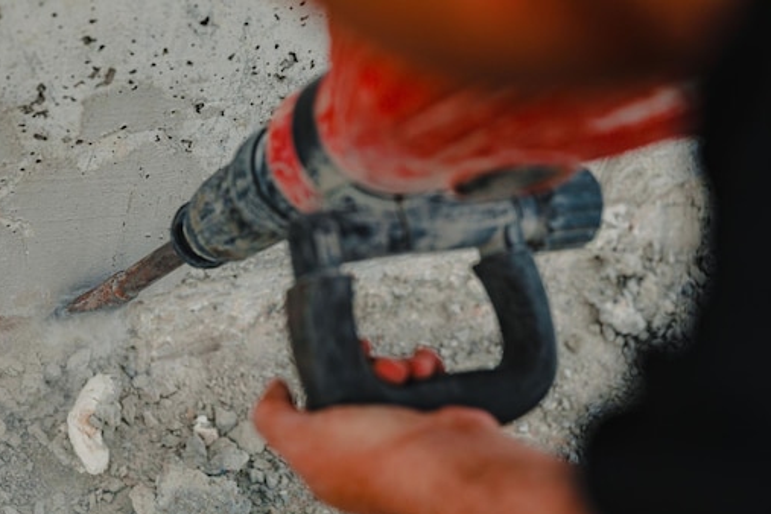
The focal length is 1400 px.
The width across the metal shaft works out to 2 cm.
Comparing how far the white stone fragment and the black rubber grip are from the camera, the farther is the white stone fragment.
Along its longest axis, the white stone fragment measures 8 cm.
